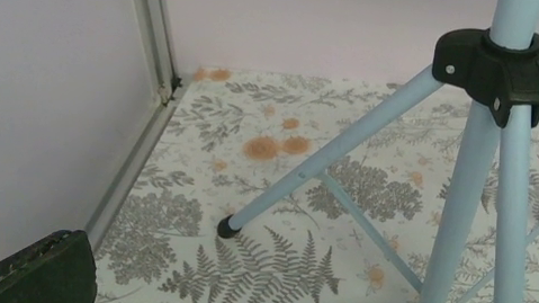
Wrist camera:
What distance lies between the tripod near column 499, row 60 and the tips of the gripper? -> 15.8 centimetres.
